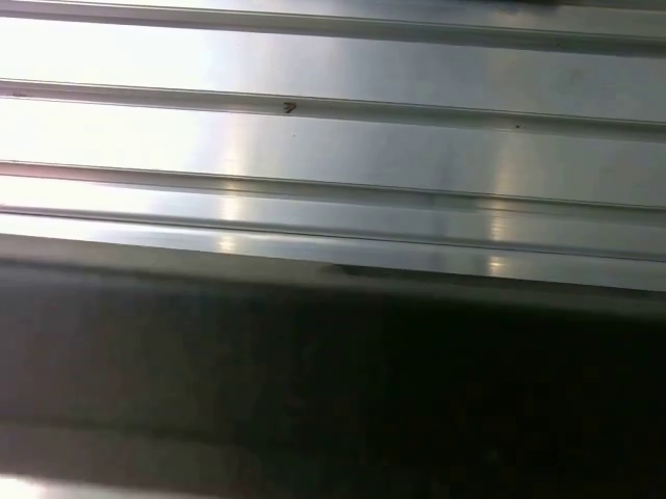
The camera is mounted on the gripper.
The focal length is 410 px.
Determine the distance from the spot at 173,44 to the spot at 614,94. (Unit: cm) approximately 21.4 cm
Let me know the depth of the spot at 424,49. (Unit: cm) approximately 19.8 cm
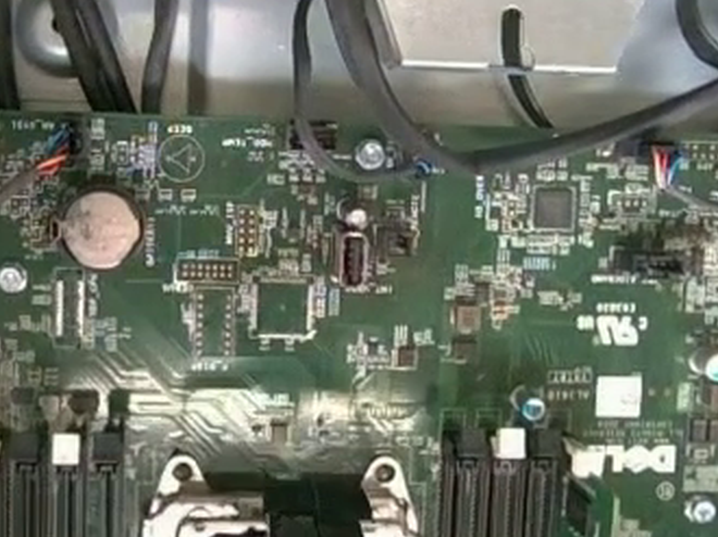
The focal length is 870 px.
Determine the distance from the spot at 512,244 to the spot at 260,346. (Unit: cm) approximately 7.6 cm
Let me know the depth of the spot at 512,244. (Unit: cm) approximately 24.6 cm
